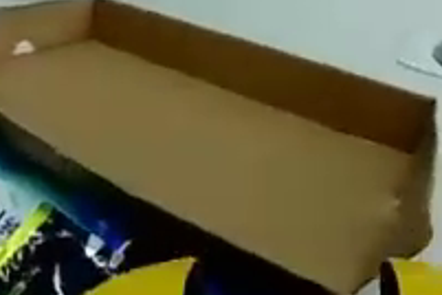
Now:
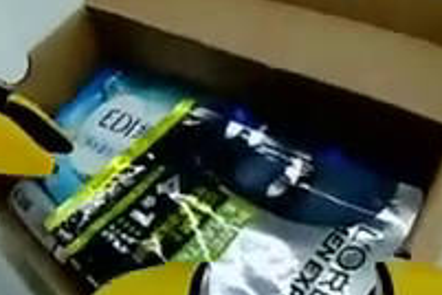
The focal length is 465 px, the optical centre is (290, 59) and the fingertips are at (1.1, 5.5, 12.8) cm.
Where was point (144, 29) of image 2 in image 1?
[1, 115]
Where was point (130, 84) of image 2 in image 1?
out of view
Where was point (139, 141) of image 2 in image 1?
[7, 239]
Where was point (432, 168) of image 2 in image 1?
out of view
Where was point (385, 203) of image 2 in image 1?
out of view
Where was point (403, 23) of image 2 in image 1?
[296, 102]
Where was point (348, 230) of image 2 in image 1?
out of view
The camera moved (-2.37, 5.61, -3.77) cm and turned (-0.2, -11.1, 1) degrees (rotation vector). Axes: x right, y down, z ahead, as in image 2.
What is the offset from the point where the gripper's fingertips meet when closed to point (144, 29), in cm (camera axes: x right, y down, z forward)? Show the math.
Same point in image 1: (1, 115)
Lens distortion: too large to triangulate
Depth by eye: about 30.4 cm
Right of the camera: about -9.9 cm
Down from the camera: about -2.0 cm
From the fingertips = (right, down, depth) - fingertips = (-9.9, -2.0, 30.4) - (1.1, 5.5, 12.8) = (-11.0, -7.5, 17.6) cm
Between the fingers? no
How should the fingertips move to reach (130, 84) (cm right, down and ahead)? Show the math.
Same point in image 1: out of view, so can't triangulate
Depth by eye: about 34.3 cm
Right of the camera: about -12.3 cm
Down from the camera: about 1.9 cm
From the fingertips = (right, down, depth) - fingertips = (-12.3, 1.9, 34.3) - (1.1, 5.5, 12.8) = (-13.4, -3.6, 21.5) cm
Between the fingers? no
